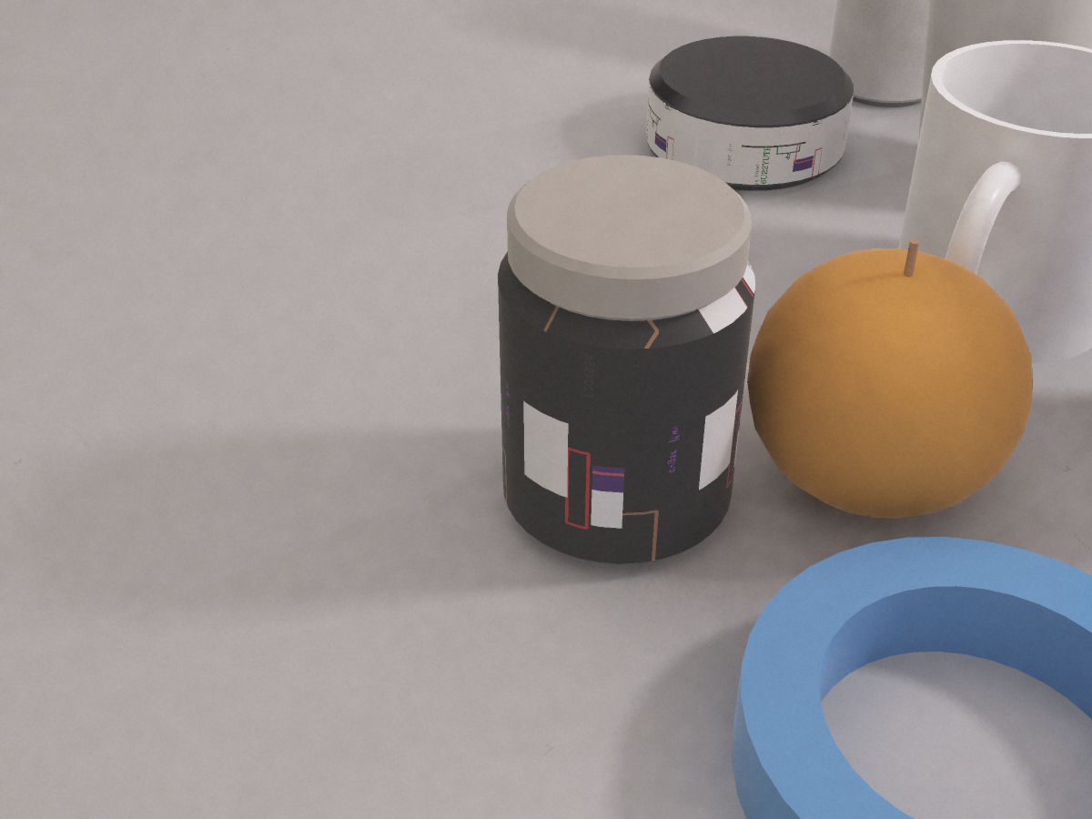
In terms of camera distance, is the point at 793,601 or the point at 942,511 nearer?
the point at 793,601

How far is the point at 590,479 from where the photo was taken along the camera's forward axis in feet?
1.128

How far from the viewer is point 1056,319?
0.435 metres

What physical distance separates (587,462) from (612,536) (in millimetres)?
26

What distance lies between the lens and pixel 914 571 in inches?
13.11

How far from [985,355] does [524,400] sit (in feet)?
0.393

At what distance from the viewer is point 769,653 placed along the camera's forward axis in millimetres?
311

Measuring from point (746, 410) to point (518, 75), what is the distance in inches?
10.80

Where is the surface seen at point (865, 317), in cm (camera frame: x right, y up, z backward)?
(8.4, 2.4, -34.5)

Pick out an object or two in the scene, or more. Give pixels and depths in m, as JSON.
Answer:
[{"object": "jar", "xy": [623, 355], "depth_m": 0.318}, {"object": "mug", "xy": [1016, 173], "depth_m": 0.402}]

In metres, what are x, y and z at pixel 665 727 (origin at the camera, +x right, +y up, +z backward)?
(0.029, -0.078, -0.324)

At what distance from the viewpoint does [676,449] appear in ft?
1.113

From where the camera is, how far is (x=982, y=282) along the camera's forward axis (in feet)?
1.187

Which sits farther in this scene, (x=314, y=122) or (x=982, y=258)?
(x=314, y=122)

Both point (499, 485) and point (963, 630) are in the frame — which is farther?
point (499, 485)

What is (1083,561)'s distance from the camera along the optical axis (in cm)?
37.0

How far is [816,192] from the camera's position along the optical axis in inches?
21.27

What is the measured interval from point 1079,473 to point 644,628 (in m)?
0.150
